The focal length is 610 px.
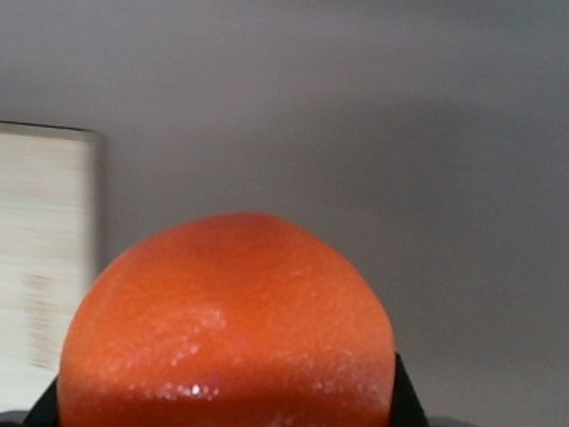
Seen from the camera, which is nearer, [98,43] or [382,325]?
[382,325]

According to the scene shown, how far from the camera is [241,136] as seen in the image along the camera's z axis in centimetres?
32.5

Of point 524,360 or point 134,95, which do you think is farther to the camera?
point 524,360

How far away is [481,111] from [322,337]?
23.6cm

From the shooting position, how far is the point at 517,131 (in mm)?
336

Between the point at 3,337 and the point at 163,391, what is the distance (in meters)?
0.279

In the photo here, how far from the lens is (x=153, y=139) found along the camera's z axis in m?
0.322

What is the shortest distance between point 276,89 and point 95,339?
0.210m

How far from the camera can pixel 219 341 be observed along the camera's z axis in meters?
0.125

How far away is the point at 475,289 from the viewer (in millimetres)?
383

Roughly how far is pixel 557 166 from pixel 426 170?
0.249 ft

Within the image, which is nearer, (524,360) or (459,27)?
(459,27)

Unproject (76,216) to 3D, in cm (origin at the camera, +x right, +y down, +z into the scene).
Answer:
(-11.1, 0.1, 32.5)

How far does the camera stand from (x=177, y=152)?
0.327m

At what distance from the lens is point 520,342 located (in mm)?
406

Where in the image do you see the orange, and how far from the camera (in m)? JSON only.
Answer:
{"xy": [226, 371], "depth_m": 0.124}

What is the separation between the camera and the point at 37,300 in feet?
1.148

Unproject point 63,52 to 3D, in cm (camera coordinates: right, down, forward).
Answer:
(-11.0, -8.0, 29.7)
